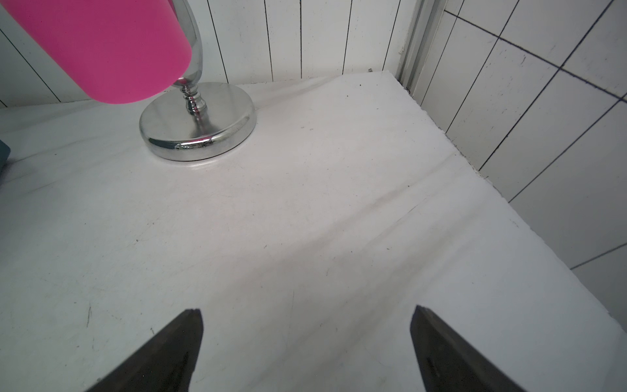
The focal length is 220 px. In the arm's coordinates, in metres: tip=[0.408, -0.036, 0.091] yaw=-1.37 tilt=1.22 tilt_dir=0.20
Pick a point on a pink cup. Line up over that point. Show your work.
Pink cup: at (102, 44)
Spot straight below the gripper: (306, 355)
Offset right in the picture ≈ -0.121 m
Offset up in the picture ≈ 0.118 m
Picture right, in the arm's axes = (cos(yaw), sin(yaw)) = (cos(-1.37), sin(-1.37)) = (0.199, -0.980)
Picture up, in the arm's axes = (-sin(yaw), cos(yaw)) = (0.980, 0.199)
Move = offset right · picture right + offset up · picture up = -0.121 · (0.199, -0.980) + 0.118 · (0.980, 0.199) = (0.092, 0.142) m
Target = tip + move = (0.408, -0.036) + (0.092, 0.142) = (0.500, 0.106) m
Distance to move = √(0.092² + 0.142²) = 0.169 m
Lined up before the move (within 0.02 m)? 0.169 ≥ 0.02, so no
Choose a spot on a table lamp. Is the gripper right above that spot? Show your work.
Table lamp: at (197, 129)
Spot straight below the gripper: (306, 355)
Offset right in the picture ≈ -0.136 m
Offset up in the picture ≈ 0.212 m
Picture right, in the arm's axes = (cos(yaw), sin(yaw)) = (cos(-1.37), sin(-1.37)) = (0.199, -0.980)
Picture up, in the arm's axes = (-sin(yaw), cos(yaw)) = (0.980, 0.199)
Move = offset right · picture right + offset up · picture up = -0.136 · (0.199, -0.980) + 0.212 · (0.980, 0.199) = (0.181, 0.175) m
Target = tip + move = (0.408, -0.036) + (0.181, 0.175) = (0.589, 0.139) m
Distance to move = √(0.181² + 0.175²) = 0.252 m
Lined up (within 0.02 m)? 0.252 ≥ 0.02, so no
